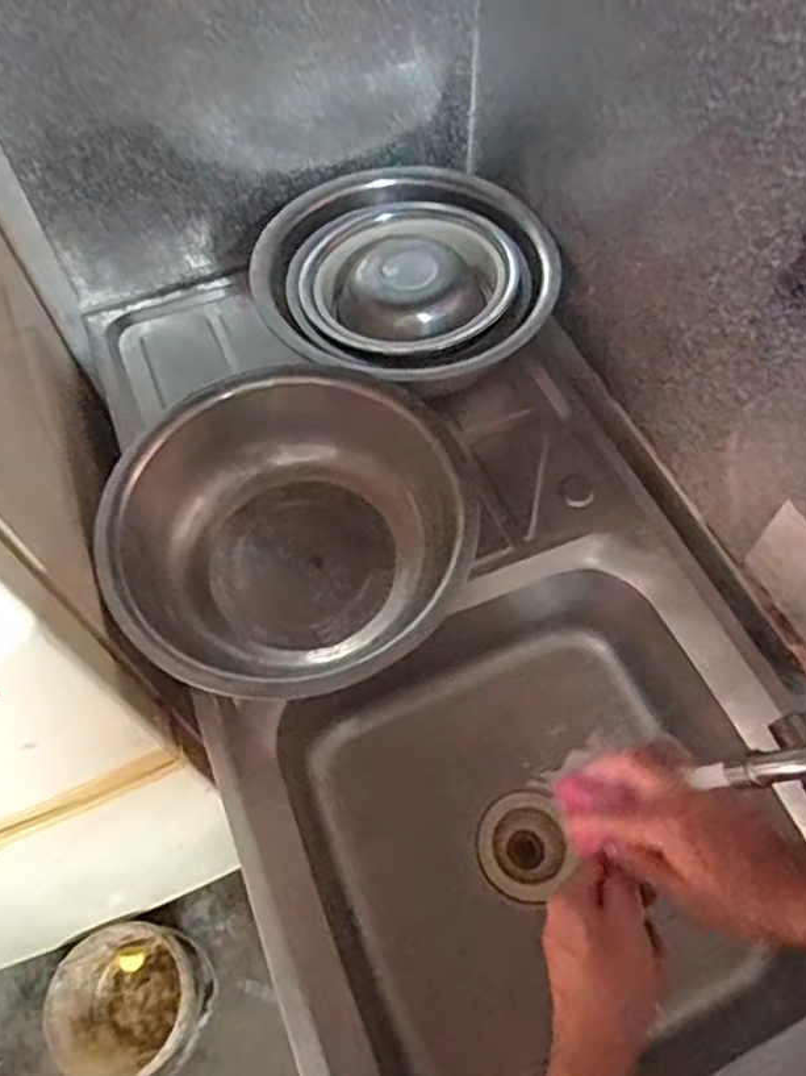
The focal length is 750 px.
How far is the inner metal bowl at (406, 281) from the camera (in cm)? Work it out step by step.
Edges: (285, 281), (531, 281)
Actual size ≈ 27.9 cm
Apparent size = 531 - 285 = 246 px
Distance from the camera = focal length · actual size / apparent size = 750 · 27.9 / 246 = 85.1 cm
